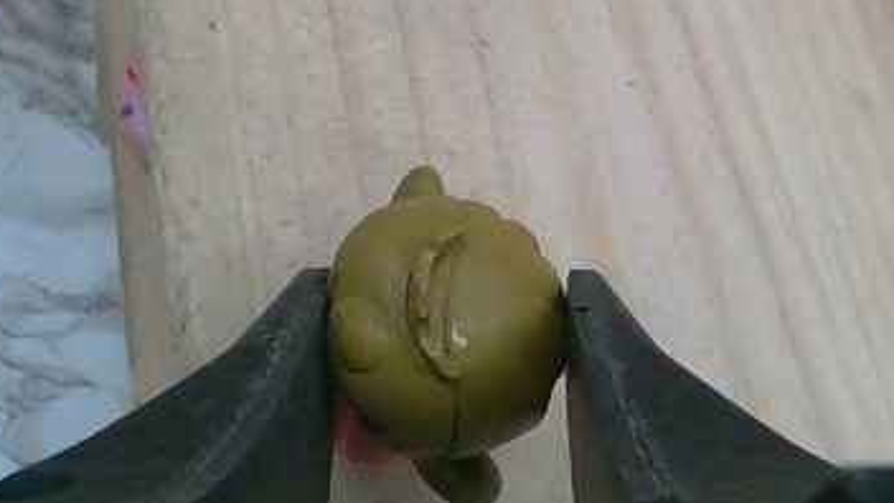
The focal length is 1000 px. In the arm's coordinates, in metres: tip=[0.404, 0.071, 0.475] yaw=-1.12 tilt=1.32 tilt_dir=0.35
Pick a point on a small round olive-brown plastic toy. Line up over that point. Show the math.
Small round olive-brown plastic toy: pixel (448, 295)
Spot straight below the gripper: (456, 292)
Gap right in the picture ~ -0.006 m
Gap up in the picture ~ -0.006 m
Picture right, in the arm's axes = (cos(yaw), sin(yaw)) = (cos(-1.12), sin(-1.12)) = (0.436, -0.900)
Picture up, in the arm's axes = (-sin(yaw), cos(yaw)) = (0.900, 0.436)
Move = gap right * picture right + gap up * picture up = -0.006 * (0.436, -0.900) + (-0.006) * (0.900, 0.436) = (-0.008, 0.003) m
Goal = tip + move = (0.404, 0.071) + (-0.008, 0.003) = (0.396, 0.074) m
Distance to move = sqrt((-0.008)**2 + 0.003**2) = 0.009 m
Lined up to begin with (within 0.02 m)? 0.009 < 0.02, so yes
